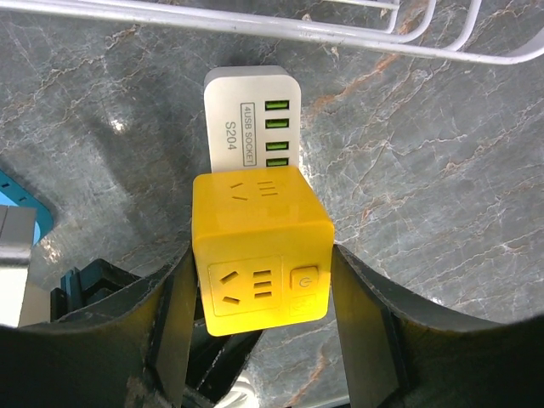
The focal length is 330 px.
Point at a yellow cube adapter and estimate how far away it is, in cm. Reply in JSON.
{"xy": [263, 229], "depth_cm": 13.5}
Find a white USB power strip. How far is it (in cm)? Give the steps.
Pixel: (252, 102)
Opposite edges: (206, 120), (300, 113)
Span in the image = sqrt((300 - 206)**2 + (120 - 113)**2) = 94 px
True span ~ 5.0 cm
Depth = focal length * true span / span in the image = 330 * 5.0 / 94 = 17.6 cm
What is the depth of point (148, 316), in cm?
8.3
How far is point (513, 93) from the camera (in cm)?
22.3
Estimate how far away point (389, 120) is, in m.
0.223
